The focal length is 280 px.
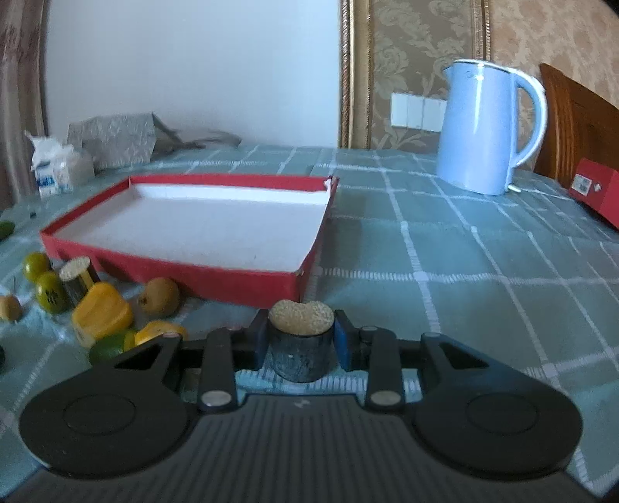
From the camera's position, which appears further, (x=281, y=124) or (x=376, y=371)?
(x=281, y=124)

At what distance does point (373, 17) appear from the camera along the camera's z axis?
21.37 inches

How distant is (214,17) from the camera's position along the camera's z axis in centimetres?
63.4

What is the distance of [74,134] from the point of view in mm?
527

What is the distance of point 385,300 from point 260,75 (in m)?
0.760

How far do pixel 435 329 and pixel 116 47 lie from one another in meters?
1.171

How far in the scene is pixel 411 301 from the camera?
205mm

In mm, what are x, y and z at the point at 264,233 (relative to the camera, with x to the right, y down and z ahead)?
(-36, -13, 291)

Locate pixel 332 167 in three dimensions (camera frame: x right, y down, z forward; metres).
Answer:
(0.057, -0.140, 0.506)

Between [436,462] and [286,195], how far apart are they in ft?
1.095

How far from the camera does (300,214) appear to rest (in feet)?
1.064

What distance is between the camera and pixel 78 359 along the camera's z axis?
14.4cm

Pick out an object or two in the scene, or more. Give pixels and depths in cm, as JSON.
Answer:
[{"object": "red tray", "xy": [186, 277], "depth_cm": 19.4}, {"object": "blue kettle", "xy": [484, 128], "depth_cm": 38.4}]

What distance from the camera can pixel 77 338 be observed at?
160mm

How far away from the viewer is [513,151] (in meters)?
0.383

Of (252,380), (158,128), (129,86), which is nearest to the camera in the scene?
(252,380)

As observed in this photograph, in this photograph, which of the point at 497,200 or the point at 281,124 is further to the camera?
the point at 281,124

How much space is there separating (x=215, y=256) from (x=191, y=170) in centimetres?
32.3
